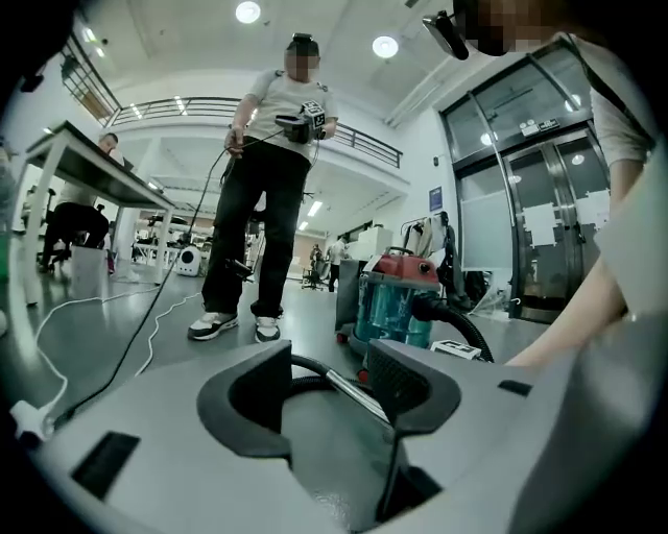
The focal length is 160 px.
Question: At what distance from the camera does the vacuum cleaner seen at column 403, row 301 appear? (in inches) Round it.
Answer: roughly 19 inches

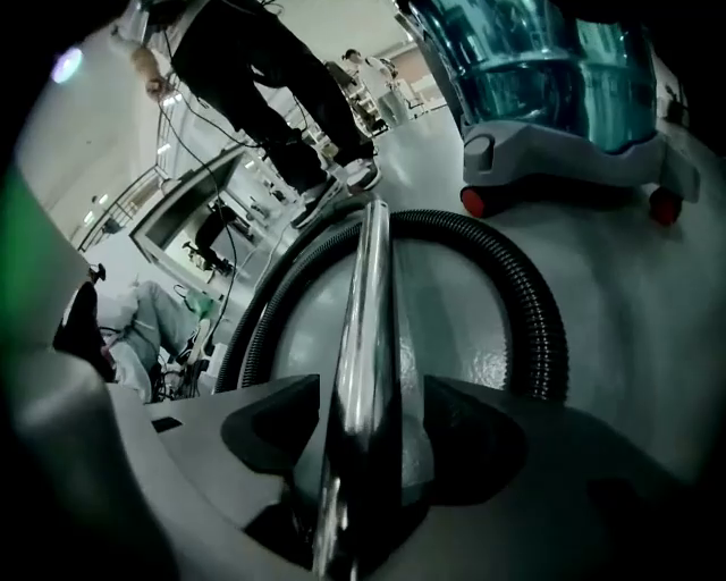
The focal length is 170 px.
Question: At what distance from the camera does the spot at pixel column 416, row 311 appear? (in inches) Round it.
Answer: roughly 8 inches

